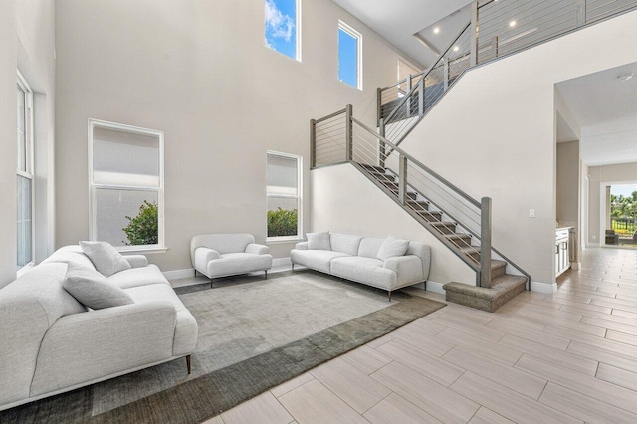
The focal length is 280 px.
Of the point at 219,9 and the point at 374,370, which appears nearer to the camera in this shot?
the point at 374,370

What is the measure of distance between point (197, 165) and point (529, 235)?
5475 millimetres

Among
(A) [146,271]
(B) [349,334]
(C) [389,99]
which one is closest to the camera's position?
(B) [349,334]

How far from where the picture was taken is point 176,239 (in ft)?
15.3

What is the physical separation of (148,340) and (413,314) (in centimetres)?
259

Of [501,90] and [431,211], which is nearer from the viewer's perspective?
[501,90]

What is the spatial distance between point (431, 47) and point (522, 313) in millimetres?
8635

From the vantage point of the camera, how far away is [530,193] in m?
4.09

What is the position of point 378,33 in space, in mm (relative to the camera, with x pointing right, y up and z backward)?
(1758, 5217, -8047)

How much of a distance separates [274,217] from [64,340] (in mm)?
4564

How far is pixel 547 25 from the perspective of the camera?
6762 millimetres

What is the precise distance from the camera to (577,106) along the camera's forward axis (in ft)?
15.3

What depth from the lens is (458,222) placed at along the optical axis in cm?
488

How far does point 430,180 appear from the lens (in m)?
5.34

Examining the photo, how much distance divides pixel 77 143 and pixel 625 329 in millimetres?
6845

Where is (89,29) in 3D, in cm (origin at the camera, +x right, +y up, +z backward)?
(-330, 262, -396)

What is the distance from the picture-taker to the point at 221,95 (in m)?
5.13

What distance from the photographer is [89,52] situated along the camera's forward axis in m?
3.95

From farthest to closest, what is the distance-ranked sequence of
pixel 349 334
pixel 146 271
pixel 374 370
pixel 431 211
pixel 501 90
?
pixel 431 211 → pixel 501 90 → pixel 146 271 → pixel 349 334 → pixel 374 370

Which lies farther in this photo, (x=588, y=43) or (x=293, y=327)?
(x=588, y=43)

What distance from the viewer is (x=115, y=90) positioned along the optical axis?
4145mm

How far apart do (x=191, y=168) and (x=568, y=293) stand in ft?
20.2

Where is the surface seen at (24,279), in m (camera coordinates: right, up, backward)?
(-1.80, -0.41, -1.68)
